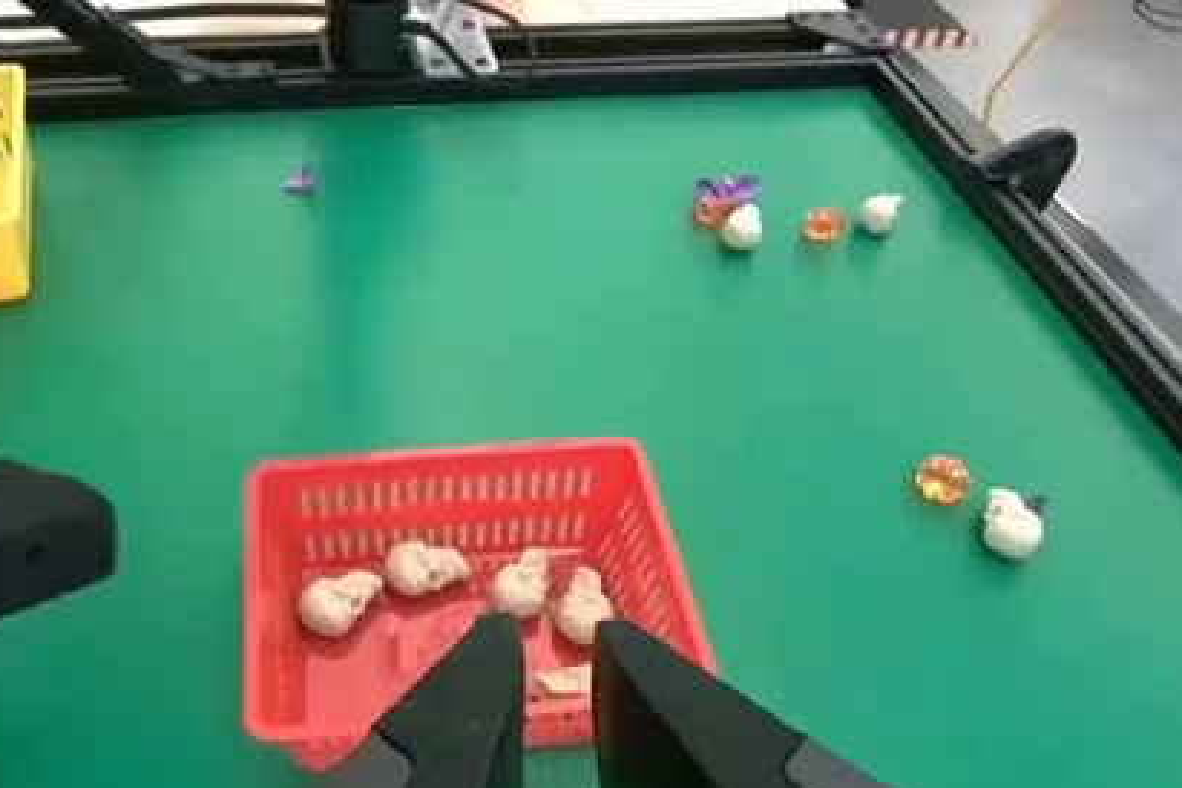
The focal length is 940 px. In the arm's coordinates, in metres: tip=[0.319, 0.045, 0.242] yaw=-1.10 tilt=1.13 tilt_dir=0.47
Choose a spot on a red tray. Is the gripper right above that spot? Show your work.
Red tray: pixel (493, 498)
Going straight down, the gripper lands: below the picture
Error right in the picture: about -0.003 m
Error up in the picture: about 0.198 m
Picture right, in the arm's axes = (cos(yaw), sin(yaw)) = (cos(-1.10), sin(-1.10)) = (0.454, -0.891)
Picture up, in the arm's axes = (-sin(yaw), cos(yaw)) = (0.891, 0.454)
Move = error right * picture right + error up * picture up = -0.003 * (0.454, -0.891) + 0.198 * (0.891, 0.454) = (0.175, 0.093) m
Target = tip + move = (0.319, 0.045) + (0.175, 0.093) = (0.494, 0.138) m
Length of the move = sqrt(0.175^2 + 0.093^2) = 0.198 m
Lined up (within 0.02 m)? 0.198 >= 0.02, so no
